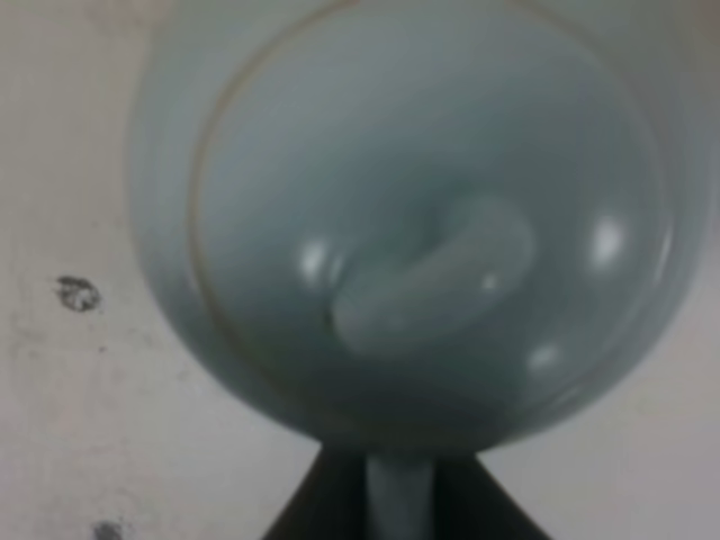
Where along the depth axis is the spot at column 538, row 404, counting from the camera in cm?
approximately 15.8 cm
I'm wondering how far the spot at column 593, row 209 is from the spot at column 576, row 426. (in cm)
approximately 5.3 cm
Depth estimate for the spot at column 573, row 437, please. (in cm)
approximately 16.3 cm
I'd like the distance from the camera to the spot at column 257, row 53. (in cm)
approximately 13.9 cm
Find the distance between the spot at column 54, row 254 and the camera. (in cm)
approximately 15.9 cm
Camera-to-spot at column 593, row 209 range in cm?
approximately 14.3 cm
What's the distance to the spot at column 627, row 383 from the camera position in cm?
approximately 15.6 cm
